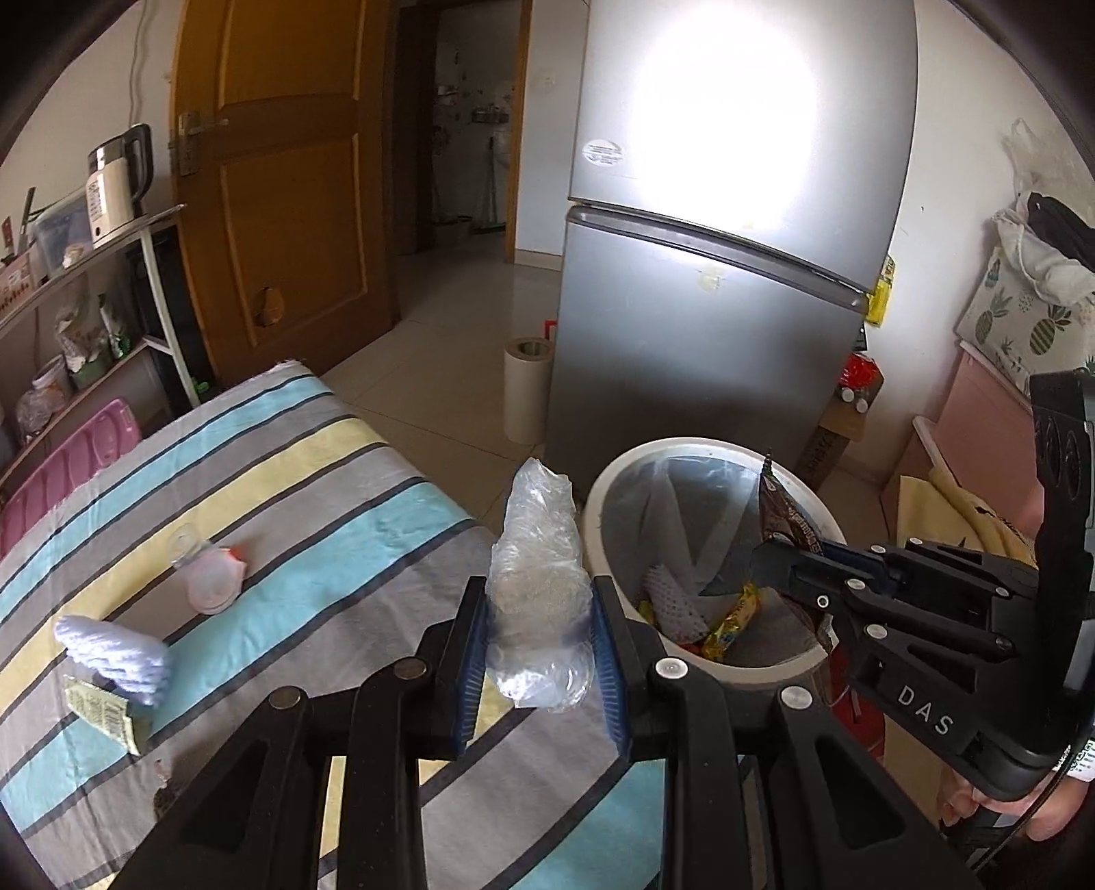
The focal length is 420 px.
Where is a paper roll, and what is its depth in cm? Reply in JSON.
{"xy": [525, 389], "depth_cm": 96.2}
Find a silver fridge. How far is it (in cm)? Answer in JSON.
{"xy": [726, 274], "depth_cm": 49.8}
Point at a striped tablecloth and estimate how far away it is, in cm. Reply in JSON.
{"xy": [295, 521], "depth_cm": 23.4}
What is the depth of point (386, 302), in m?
1.440
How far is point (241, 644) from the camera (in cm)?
17.1
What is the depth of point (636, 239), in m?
0.526
